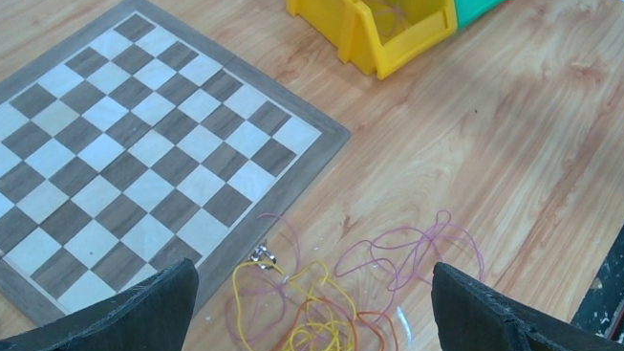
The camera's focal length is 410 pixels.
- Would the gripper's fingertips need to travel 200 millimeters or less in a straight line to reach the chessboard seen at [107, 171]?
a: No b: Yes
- a
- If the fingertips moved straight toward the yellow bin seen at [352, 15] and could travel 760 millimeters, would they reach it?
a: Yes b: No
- a
